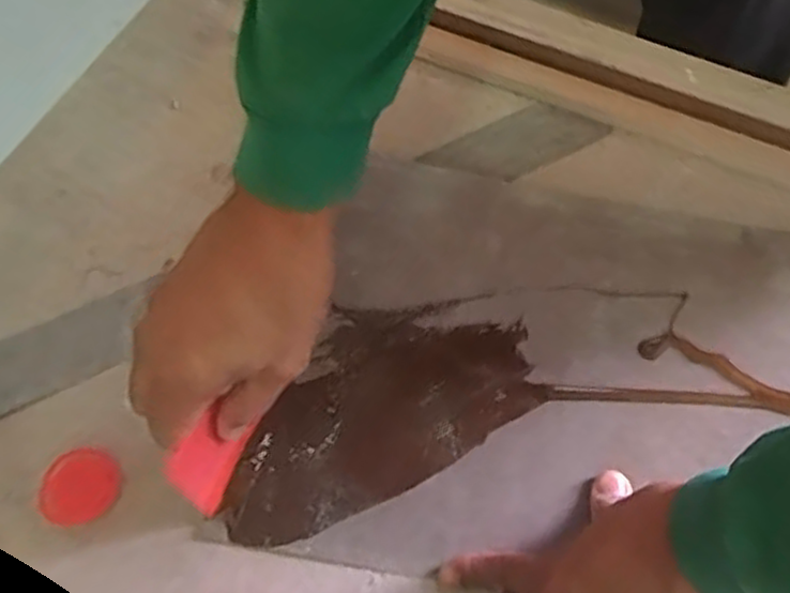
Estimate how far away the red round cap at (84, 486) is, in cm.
46.8
